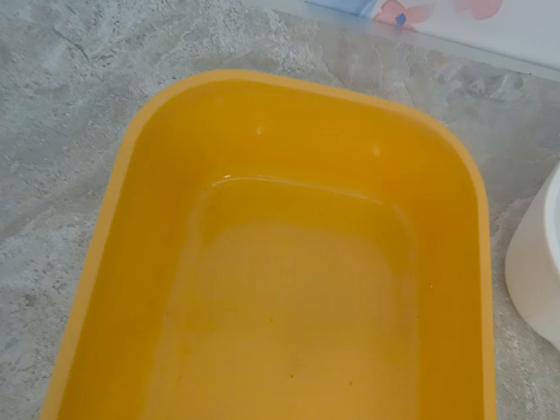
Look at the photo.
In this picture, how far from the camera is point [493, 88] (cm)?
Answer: 30.9 centimeters
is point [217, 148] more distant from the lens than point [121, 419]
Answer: Yes
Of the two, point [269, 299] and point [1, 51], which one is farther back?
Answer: Point [1, 51]
